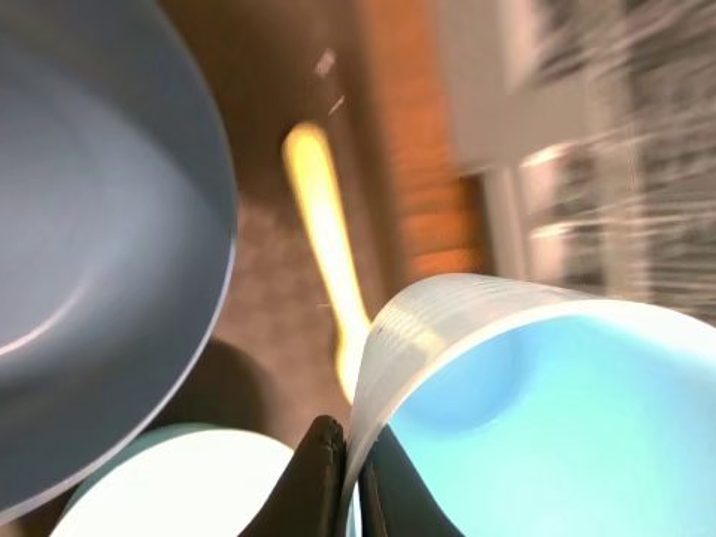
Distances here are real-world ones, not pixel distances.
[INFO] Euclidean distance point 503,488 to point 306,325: 147 mm
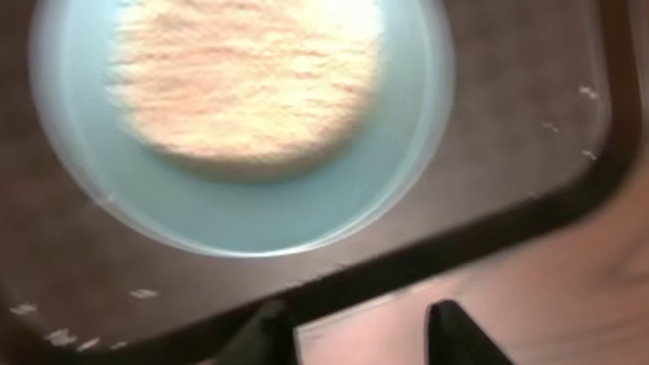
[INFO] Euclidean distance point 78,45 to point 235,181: 74 mm
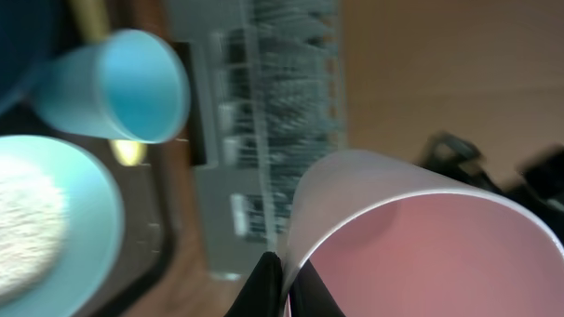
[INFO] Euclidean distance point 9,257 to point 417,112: 868 mm
